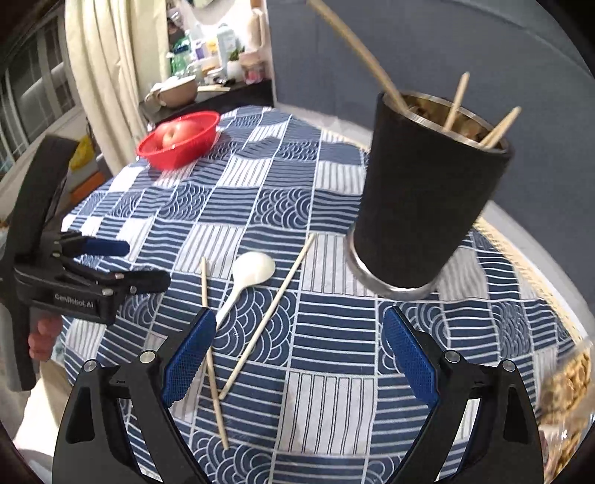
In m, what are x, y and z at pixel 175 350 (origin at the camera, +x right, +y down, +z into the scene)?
(-0.047, 0.040, 0.074)

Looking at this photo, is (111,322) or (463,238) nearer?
(111,322)

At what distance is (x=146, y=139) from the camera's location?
36.9 cm

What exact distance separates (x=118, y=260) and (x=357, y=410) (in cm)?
33.5

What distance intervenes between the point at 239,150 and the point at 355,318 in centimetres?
34.2

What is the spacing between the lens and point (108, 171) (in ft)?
2.601

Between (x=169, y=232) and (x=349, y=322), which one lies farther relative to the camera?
(x=169, y=232)

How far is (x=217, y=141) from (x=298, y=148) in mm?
175

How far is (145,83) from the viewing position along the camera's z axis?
66.4cm

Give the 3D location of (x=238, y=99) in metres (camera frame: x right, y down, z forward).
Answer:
(-0.159, -0.404, 0.518)

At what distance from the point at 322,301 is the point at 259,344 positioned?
2.78 inches

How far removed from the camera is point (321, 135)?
40.8cm

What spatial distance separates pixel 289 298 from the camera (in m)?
0.213

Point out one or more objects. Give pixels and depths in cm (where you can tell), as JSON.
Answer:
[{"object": "cluttered shelf", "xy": [208, 78], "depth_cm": 56.8}, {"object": "cup", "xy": [427, 190], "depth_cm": 11.9}, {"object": "spoon", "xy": [248, 276], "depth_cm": 21.9}, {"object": "curtain", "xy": [111, 56]}]

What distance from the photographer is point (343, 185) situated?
0.311m

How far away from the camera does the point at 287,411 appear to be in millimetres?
150

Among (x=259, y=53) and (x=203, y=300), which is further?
(x=259, y=53)

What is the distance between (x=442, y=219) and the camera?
0.423 ft
